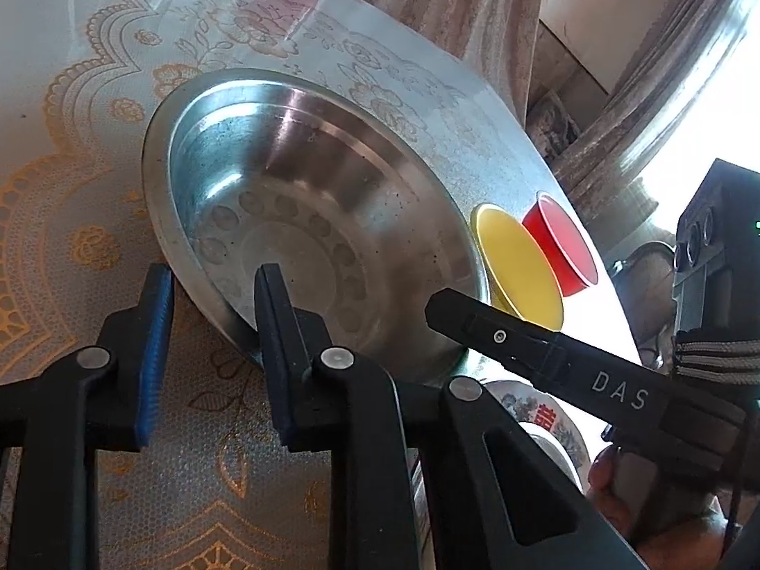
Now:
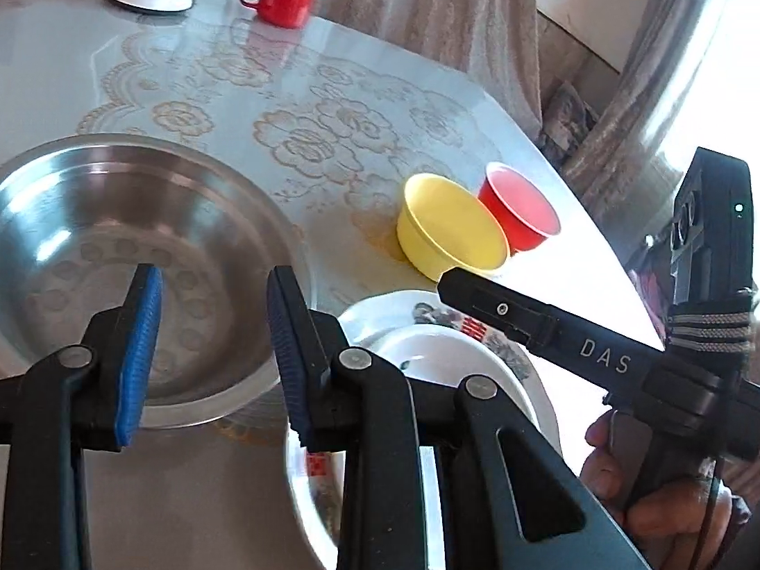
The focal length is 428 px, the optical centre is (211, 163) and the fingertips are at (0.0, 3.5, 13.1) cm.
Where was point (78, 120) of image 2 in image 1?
[54, 75]
